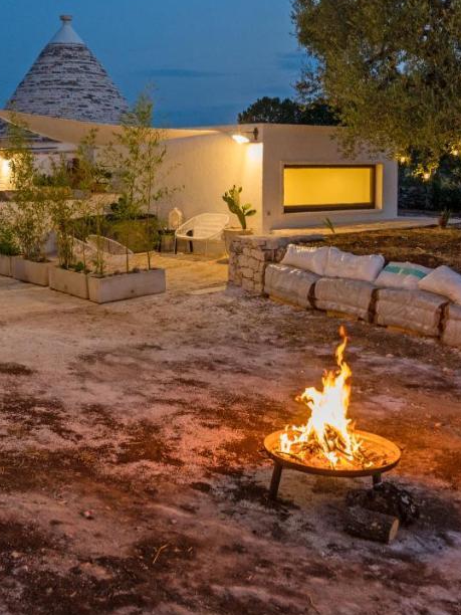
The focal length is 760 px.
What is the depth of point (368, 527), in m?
4.273
